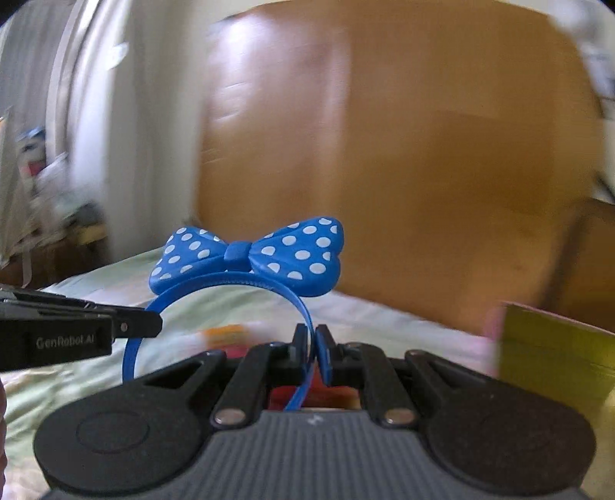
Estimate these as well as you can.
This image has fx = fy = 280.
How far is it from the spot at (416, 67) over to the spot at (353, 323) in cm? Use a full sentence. Measured point to point, the spot at (416, 67) and the spot at (353, 323) are 37.9 cm apart.
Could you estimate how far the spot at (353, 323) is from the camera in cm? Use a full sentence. The estimated depth of the spot at (353, 323) from the camera is 39.2 cm.
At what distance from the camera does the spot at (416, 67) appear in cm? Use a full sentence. Measured from the camera, the spot at (416, 67) is 31.5 cm away.
